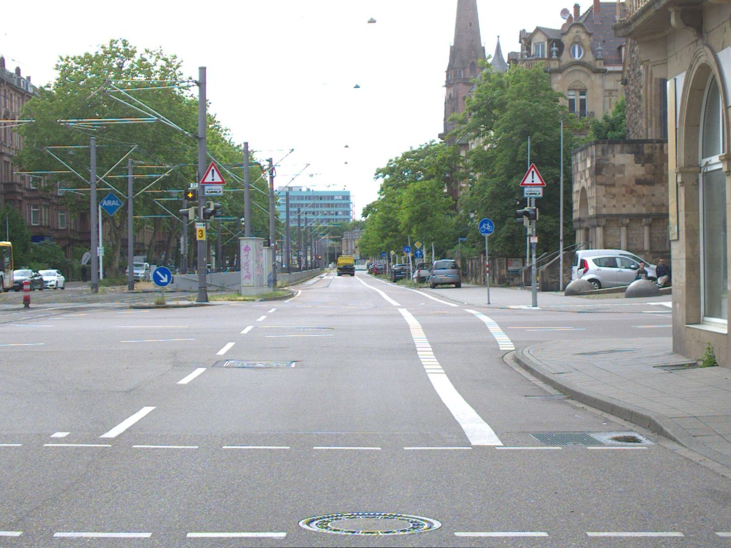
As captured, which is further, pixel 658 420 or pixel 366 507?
pixel 658 420

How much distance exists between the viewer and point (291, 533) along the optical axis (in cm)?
836

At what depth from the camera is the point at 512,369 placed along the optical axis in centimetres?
2227

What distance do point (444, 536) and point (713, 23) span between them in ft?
42.2

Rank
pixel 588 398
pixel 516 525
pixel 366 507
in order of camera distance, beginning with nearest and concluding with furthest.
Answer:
pixel 516 525, pixel 366 507, pixel 588 398

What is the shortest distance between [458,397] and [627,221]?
5575cm

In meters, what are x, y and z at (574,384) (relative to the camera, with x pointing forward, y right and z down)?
(19.03, 2.54, 1.33)

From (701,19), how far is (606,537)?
12653 millimetres

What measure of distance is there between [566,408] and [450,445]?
4.04 metres

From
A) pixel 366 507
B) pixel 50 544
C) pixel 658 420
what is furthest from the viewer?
pixel 658 420

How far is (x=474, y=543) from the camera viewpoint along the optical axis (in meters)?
8.11

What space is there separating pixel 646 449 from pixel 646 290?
4343cm

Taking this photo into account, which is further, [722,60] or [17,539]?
[722,60]

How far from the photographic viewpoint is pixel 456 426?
14.2 m

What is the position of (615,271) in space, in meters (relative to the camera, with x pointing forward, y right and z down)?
(64.04, 10.20, -0.12)

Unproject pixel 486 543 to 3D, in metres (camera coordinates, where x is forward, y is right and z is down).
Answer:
(8.16, 0.63, 1.39)

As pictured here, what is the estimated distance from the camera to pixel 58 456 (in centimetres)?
1157

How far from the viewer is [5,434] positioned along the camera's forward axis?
1323cm

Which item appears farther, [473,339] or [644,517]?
[473,339]

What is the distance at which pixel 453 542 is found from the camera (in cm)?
818

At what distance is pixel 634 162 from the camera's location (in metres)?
71.9

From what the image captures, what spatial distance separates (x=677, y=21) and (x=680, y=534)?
13.7m

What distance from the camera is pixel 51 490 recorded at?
391 inches
